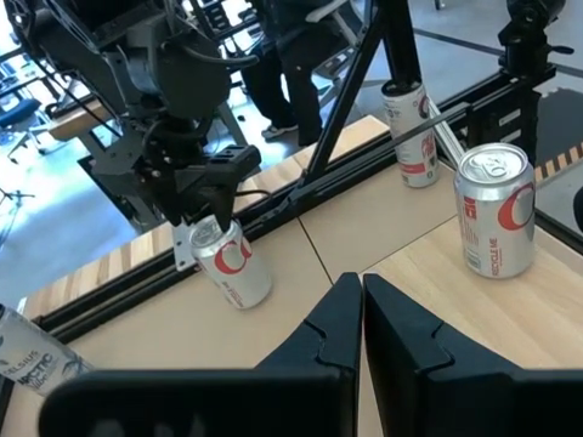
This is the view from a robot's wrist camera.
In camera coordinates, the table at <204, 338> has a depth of 0.53 m.
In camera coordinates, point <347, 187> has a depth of 0.65 m.
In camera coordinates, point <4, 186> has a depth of 3.91 m.
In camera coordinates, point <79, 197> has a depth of 3.16 m.
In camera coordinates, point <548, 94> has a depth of 1.95 m.
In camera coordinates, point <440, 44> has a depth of 2.67 m.
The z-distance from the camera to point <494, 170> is 0.30 m.
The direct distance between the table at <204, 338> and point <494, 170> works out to 0.41 m.
